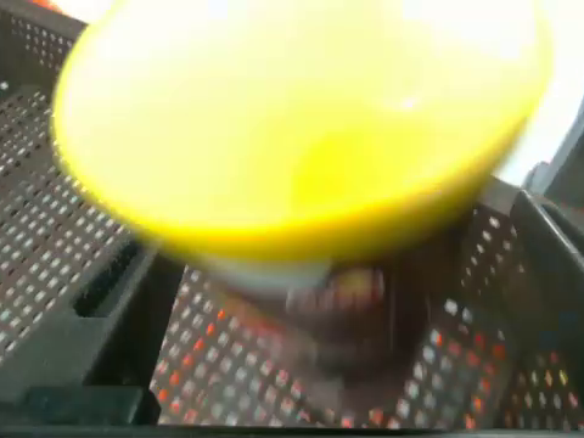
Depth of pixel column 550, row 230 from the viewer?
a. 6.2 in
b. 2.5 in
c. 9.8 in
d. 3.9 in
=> d. 3.9 in
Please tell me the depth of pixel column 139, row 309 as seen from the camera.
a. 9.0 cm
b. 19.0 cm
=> a. 9.0 cm
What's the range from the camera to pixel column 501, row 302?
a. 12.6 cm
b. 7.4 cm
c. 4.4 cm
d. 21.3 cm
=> d. 21.3 cm
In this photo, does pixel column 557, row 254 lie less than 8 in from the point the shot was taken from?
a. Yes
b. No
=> a. Yes
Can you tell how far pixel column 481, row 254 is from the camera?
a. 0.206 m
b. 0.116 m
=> a. 0.206 m
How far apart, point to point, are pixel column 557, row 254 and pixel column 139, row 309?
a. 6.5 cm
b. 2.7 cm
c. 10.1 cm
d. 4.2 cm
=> c. 10.1 cm
